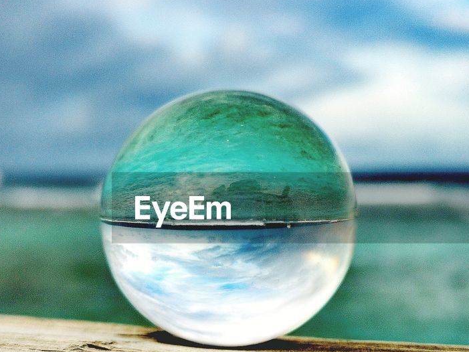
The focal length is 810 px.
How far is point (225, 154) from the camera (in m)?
0.254
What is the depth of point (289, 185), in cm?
25.5
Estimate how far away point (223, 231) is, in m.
0.251
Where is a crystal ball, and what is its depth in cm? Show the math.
Pixel: (227, 219)
Edge pixels: (111, 167), (346, 270)
Apparent size = √((346 − 111)² + (270 − 167)²) = 257 px
True size ≈ 8.0 cm
Distance = focal length × true size / apparent size = 810 × 8.0 / 257 = 25.2 cm
